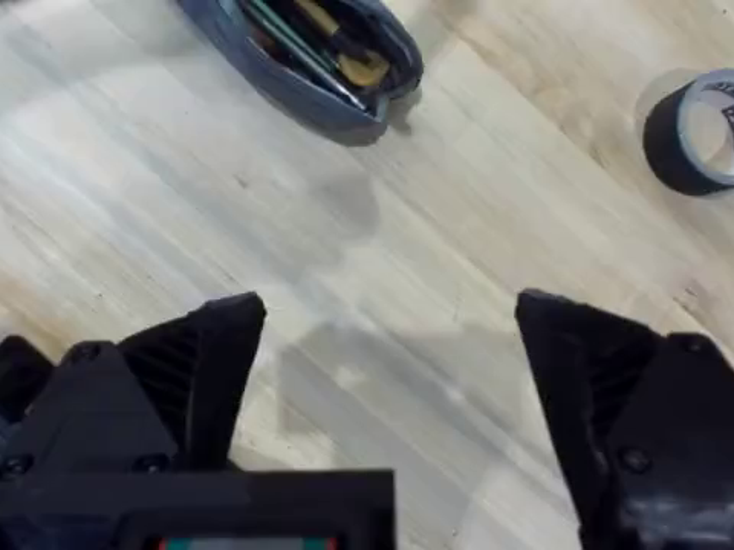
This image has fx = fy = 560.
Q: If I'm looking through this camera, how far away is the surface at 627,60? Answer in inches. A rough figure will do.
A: 19 in
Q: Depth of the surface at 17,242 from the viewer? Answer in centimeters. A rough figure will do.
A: 43 cm
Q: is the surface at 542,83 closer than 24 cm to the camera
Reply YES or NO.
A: NO
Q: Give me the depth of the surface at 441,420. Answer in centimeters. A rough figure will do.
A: 45 cm
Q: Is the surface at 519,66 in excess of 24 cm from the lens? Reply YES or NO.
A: YES
